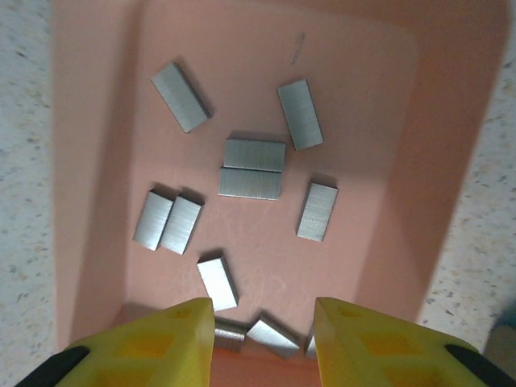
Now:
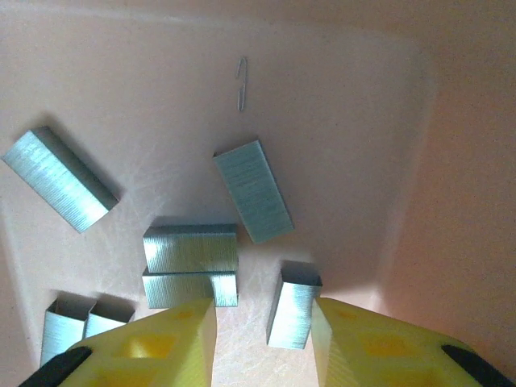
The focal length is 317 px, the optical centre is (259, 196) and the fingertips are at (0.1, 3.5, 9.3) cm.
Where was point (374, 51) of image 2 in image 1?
[382, 33]
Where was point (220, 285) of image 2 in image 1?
[269, 182]
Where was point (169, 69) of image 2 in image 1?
[255, 36]
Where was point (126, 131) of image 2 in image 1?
[224, 71]
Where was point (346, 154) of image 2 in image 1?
[361, 94]
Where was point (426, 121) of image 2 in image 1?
[415, 76]
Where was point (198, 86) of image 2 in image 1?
[271, 47]
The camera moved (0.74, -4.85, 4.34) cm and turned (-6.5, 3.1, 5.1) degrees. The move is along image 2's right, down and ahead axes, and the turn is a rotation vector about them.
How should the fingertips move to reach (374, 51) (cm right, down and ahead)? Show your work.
Match in image 1: (382, 33)
Lens distortion: small
Corrected for the turn = (382, 33) rotated by (6.5, -3.1, -5.1) degrees = (353, -22)
Parallax in y = -22 − 51 = -73 px
Pixels from centre = -22 − 196 = -218 px
Depth = (focal length × move down − pixels from centre × move ahead) / parallax = (317 × (-4.85) − (-218) × 4.34) / (-73) = (-1537.45 − (-946.12)) / (-73) = -591.33 / (-73) = 8.1 cm
Right of the camera = (x − centre x) × depth / focal length = (374 − 259) × 8.1 / 317 = 2.9 cm
Down from the camera = (y − centre y) × depth / focal length = (51 − 196) × 8.1 / 317 = -3.7 cm
Offset = (right, down, depth) − fingertips = (2.9, -3.7, 8.1) − (0.1, 3.5, 9.3) = (2.8, -7.2, -1.2) cm
Between the fingers? no
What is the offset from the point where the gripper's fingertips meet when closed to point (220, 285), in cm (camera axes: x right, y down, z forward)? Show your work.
Match in image 1: (269, 182)
Lens distortion: small
Corrected for the turn = (269, 182) rotated by (6.5, -3.1, -5.1) degrees = (249, 146)
Parallax in y = 146 − 285 = -139 px
Pixels from centre = 146 − 196 = -50 px
Depth = (focal length × move down − pixels from centre × move ahead) / parallax = (317 × (-4.85) − (-50) × 4.34) / (-139) = (-1537.45 − (-217)) / (-139) = -1320.45 / (-139) = 9.5 cm
Right of the camera = (x − centre x) × depth / focal length = (220 − 259) × 9.5 / 317 = -1.2 cm
Down from the camera = (y − centre y) × depth / focal length = (285 − 196) × 9.5 / 317 = 2.7 cm
Offset = (right, down, depth) − fingertips = (-1.2, 2.7, 9.5) − (0.1, 3.5, 9.3) = (-1.3, -0.8, 0.2) cm
Between the fingers? maybe
